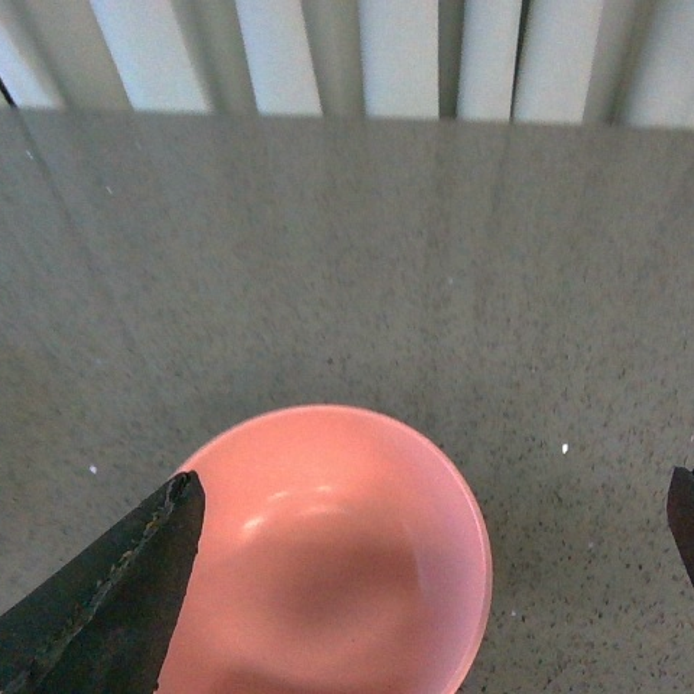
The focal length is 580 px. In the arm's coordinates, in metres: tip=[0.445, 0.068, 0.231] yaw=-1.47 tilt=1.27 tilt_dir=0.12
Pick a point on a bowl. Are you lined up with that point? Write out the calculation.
Bowl: pixel (340, 579)
Spot straight below the gripper: below the image
Offset right in the image: about -0.033 m
Offset up in the image: about 0.052 m
Image right, in the arm's axes = (cos(yaw), sin(yaw)) = (cos(-1.47), sin(-1.47)) = (0.101, -0.995)
Image up, in the arm's axes = (-sin(yaw), cos(yaw)) = (0.995, 0.101)
Move = offset right * image right + offset up * image up = -0.033 * (0.101, -0.995) + 0.052 * (0.995, 0.101) = (0.048, 0.038) m
New position = tip + move = (0.445, 0.068) + (0.048, 0.038) = (0.493, 0.106) m
Distance to move = sqrt(0.048^2 + 0.038^2) = 0.061 m
Lined up (within 0.02 m)? 0.061 >= 0.02, so no
